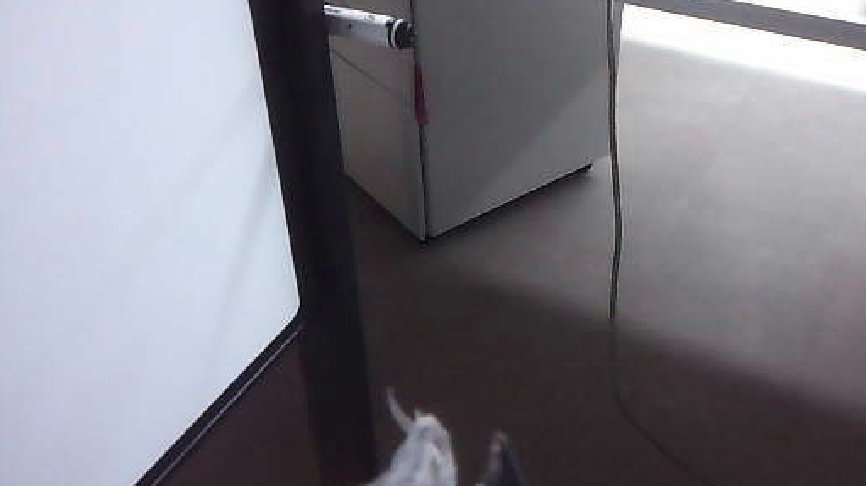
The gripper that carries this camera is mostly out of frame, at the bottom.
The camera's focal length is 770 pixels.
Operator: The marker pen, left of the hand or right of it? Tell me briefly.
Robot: The answer is left.
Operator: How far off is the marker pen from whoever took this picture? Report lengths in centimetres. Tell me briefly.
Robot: About 39.9 cm from the camera.
